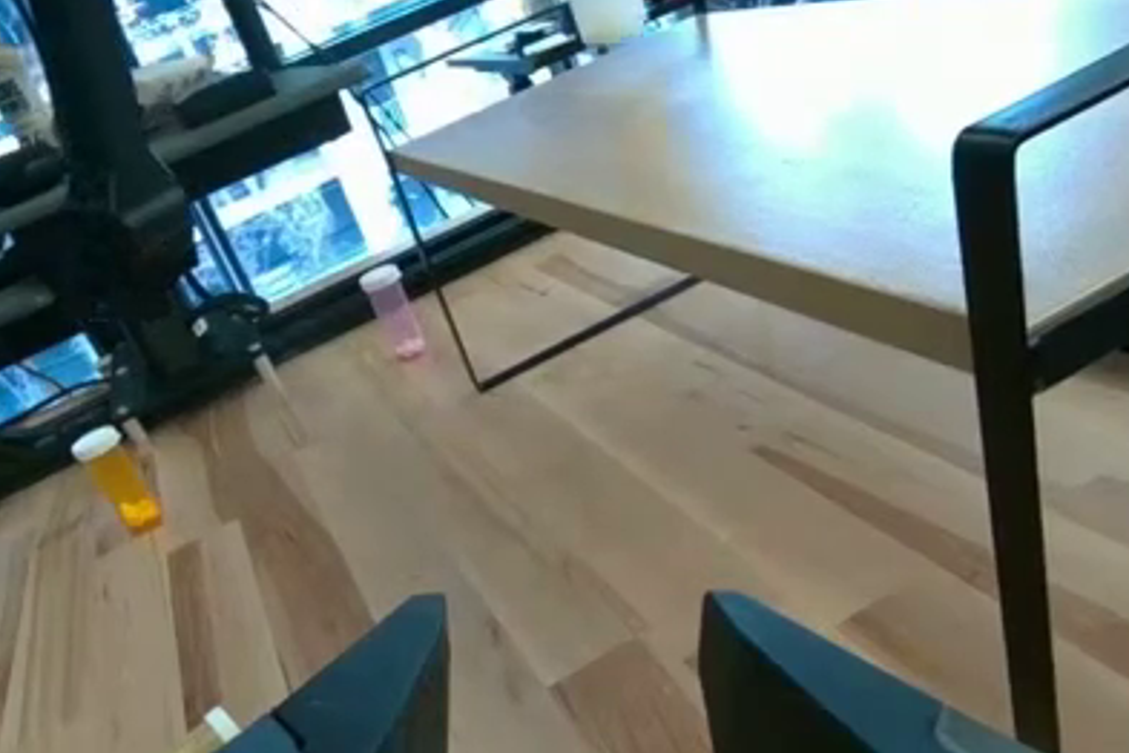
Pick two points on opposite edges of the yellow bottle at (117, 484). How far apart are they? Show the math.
True span: about 6.6 cm
Edge pixels: (89, 432), (143, 530)
Span in pixels = sqrt((143 - 89)^2 + (530 - 432)^2) = 112 px
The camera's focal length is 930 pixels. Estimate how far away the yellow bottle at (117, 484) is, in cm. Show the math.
Depth = focal length * true span / span in pixels = 930 * 6.6 / 112 = 54.8 cm
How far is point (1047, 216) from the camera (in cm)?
18.2
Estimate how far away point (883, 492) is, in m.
0.356
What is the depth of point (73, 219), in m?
0.639
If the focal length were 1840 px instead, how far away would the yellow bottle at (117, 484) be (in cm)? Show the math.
Depth = focal length * true span / span in pixels = 1840 * 6.6 / 112 = 108.4 cm
